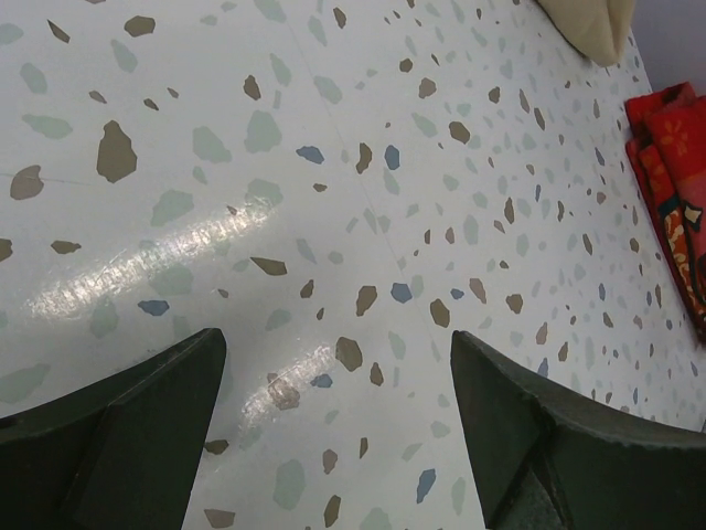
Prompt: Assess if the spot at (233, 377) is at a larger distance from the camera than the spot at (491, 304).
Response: Nope

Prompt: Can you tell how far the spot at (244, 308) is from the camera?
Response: Approx. 19.3 centimetres

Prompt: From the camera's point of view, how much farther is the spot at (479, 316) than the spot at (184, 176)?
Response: Approx. 9.9 centimetres

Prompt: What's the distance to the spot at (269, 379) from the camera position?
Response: Approx. 19.5 centimetres

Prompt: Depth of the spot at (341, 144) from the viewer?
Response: Approx. 23.9 centimetres

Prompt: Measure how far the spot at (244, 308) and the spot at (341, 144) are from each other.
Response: Approx. 10.7 centimetres

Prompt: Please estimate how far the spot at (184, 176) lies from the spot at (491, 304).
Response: Approx. 20.9 centimetres

